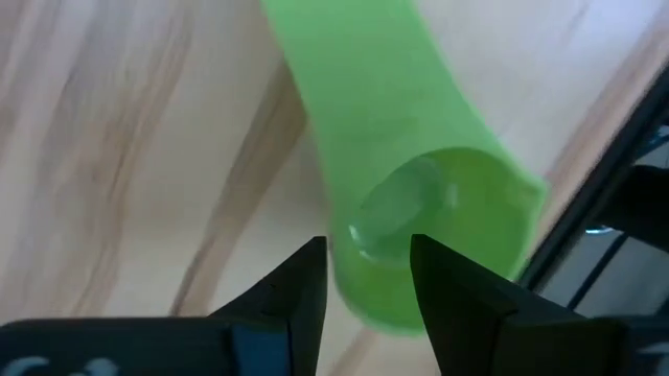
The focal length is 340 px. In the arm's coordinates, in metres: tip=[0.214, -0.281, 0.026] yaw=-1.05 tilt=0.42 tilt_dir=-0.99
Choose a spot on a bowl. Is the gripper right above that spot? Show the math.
Bowl: pixel (450, 198)
Going straight down, the gripper lands at: (330, 216)
Gap right in the picture ≈ 0.049 m
Gap up in the picture ≈ 0.004 m
Picture right, in the arm's axes = (cos(yaw), sin(yaw)) = (cos(-1.05), sin(-1.05)) = (0.498, -0.867)
Picture up, in the arm's axes = (-sin(yaw), cos(yaw)) = (0.867, 0.498)
Move = gap right · picture right + gap up · picture up = 0.049 · (0.498, -0.867) + 0.004 · (0.867, 0.498) = (0.028, -0.040) m
Target = tip + move = (0.214, -0.281) + (0.028, -0.040) = (0.242, -0.321) m
Length of the move = √(0.028² + (-0.040)²) = 0.049 m
Lined up (within 0.02 m)? 0.049 ≥ 0.02, so no
